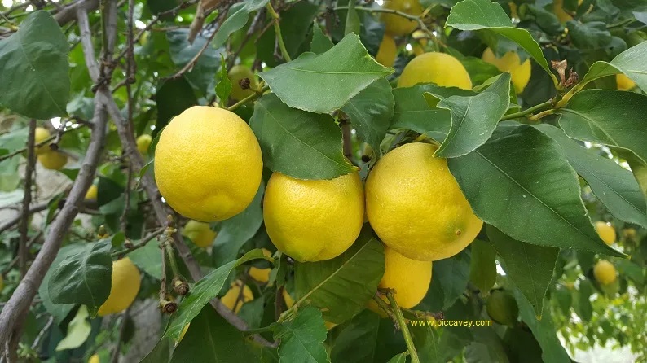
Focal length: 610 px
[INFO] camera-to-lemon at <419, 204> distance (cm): 34.8
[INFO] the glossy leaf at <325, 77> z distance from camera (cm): 34.4
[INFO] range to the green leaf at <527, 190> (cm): 32.3
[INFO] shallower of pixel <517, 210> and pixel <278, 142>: pixel <517, 210>
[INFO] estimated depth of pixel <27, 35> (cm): 46.5
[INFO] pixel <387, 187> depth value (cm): 36.0
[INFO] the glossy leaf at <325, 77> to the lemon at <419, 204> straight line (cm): 9.0
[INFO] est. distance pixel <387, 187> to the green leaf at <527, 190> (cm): 8.0
